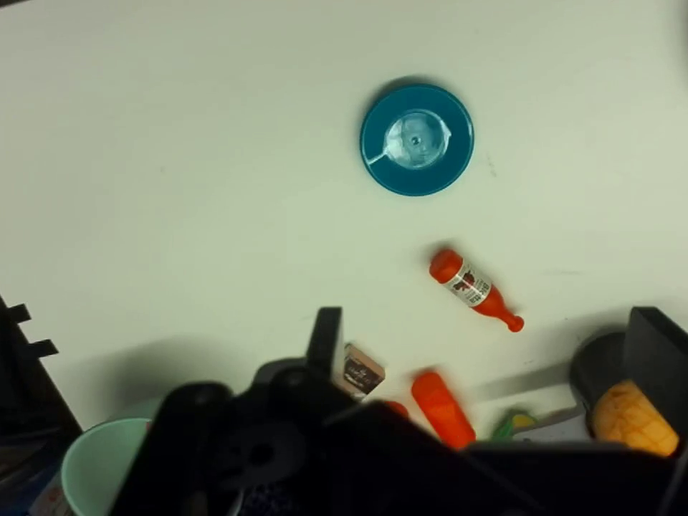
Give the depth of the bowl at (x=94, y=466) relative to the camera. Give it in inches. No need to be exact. Approx. 21 in.
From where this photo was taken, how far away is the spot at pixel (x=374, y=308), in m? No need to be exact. Approx. 0.53 m.
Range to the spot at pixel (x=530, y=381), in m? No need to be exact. Approx. 0.56 m.
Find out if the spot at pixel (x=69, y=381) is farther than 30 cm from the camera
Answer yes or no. Yes.
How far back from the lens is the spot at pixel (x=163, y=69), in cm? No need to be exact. Approx. 45 cm.
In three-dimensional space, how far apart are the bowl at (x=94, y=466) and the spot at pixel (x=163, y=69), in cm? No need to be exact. Approx. 39 cm.
